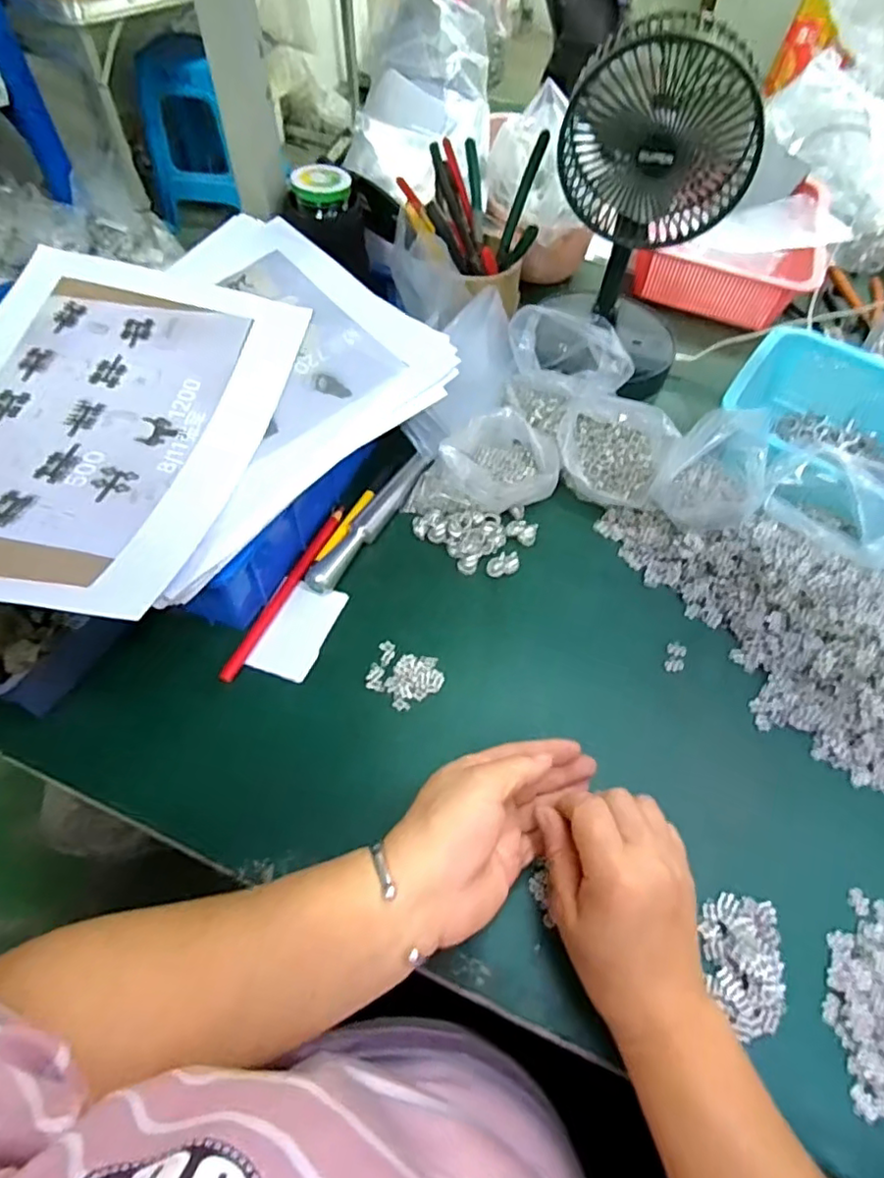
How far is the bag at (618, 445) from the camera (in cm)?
51.7
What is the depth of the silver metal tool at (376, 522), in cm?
49.1
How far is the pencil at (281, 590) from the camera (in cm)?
45.5
